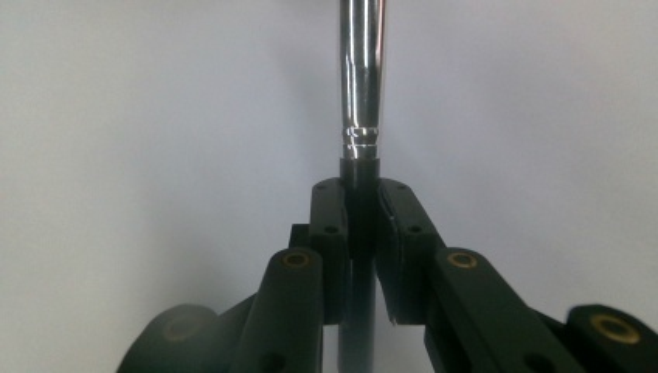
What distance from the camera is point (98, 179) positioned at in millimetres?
178

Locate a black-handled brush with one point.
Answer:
(360, 76)

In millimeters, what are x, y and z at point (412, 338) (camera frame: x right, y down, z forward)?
(35, 65, 143)

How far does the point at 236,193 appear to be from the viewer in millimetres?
168

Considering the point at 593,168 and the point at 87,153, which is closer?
the point at 593,168

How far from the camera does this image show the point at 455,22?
176mm

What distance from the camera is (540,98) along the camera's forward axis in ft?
0.532

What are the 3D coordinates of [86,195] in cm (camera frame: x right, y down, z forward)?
(-12.8, 0.5, 17.7)

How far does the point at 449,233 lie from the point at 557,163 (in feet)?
0.198

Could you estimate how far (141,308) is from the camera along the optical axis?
0.528 feet

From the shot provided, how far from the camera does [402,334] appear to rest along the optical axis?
0.143 meters

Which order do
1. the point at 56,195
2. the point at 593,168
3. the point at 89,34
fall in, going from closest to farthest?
the point at 593,168 < the point at 56,195 < the point at 89,34

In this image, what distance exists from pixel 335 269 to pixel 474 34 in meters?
0.157

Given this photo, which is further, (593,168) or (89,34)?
(89,34)

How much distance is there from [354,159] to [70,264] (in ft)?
0.553

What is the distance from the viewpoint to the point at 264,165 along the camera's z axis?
17.0 centimetres

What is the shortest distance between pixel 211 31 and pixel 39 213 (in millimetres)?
135

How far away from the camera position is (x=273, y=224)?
0.163 m
